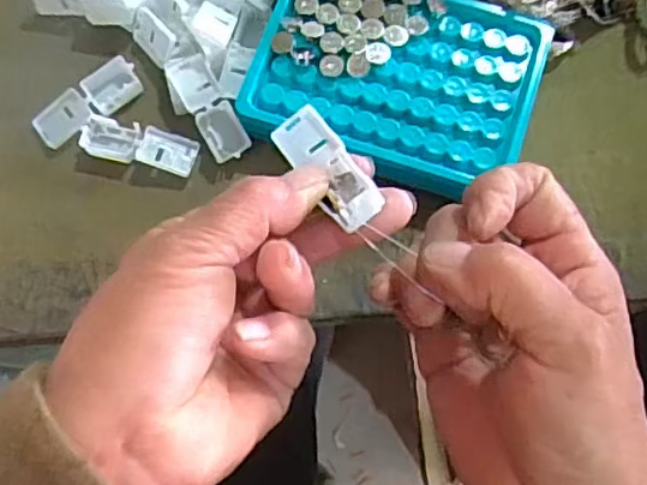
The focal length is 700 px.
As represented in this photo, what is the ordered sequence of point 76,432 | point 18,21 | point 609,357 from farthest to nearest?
point 18,21, point 609,357, point 76,432

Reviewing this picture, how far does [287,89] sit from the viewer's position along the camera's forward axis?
33.3 centimetres

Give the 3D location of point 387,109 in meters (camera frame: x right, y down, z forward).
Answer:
(0.030, -0.062, 0.330)

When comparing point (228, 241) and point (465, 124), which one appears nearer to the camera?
point (228, 241)

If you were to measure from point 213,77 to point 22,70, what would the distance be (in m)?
0.102

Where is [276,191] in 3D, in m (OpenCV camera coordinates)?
(-0.015, -0.017, 0.228)

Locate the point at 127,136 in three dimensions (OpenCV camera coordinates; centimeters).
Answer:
(-9.5, -5.1, 33.7)

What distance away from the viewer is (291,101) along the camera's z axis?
331 mm

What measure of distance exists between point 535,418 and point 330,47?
0.649 feet

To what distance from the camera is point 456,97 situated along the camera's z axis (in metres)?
0.333

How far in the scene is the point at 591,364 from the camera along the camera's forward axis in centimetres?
20.7

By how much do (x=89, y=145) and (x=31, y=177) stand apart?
0.032 m

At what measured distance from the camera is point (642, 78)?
35.9 centimetres

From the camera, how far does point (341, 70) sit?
13.03 inches

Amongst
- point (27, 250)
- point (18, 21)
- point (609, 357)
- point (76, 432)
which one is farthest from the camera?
point (18, 21)

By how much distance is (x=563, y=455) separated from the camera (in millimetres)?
209

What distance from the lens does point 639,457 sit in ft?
0.710

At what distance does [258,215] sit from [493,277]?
0.075m

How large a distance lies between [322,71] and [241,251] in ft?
0.460

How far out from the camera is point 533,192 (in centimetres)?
24.8

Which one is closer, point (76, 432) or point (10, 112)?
point (76, 432)

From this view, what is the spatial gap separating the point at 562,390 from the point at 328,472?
799mm

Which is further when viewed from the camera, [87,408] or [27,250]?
[27,250]
